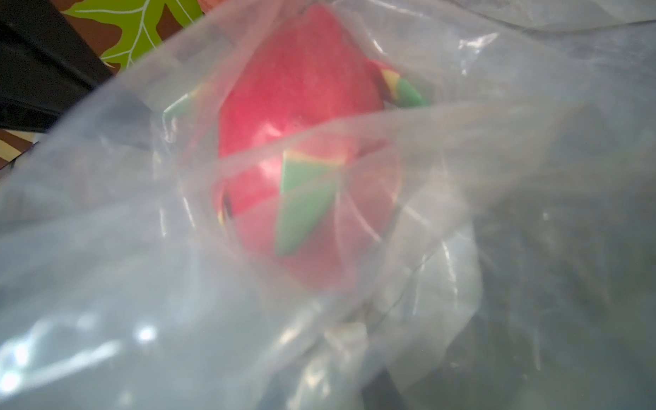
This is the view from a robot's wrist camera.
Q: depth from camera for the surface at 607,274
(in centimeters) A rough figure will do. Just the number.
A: 11
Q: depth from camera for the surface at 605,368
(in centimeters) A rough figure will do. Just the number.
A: 10
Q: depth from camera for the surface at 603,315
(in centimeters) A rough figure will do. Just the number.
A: 11
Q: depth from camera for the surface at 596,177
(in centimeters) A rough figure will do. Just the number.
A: 13
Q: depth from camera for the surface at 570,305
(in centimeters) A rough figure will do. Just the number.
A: 11
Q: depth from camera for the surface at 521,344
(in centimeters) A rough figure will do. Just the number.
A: 11
